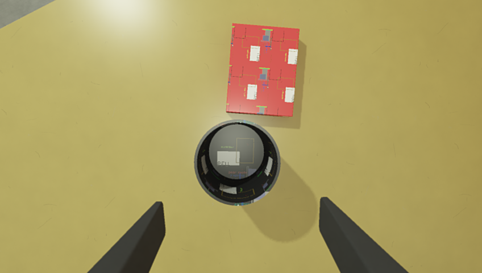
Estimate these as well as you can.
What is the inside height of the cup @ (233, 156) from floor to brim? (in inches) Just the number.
5
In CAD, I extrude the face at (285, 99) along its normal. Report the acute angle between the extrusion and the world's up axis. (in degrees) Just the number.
0
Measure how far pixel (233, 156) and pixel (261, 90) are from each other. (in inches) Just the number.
4
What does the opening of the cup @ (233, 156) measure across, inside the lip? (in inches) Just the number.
3
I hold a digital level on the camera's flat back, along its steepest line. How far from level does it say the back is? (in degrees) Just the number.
3
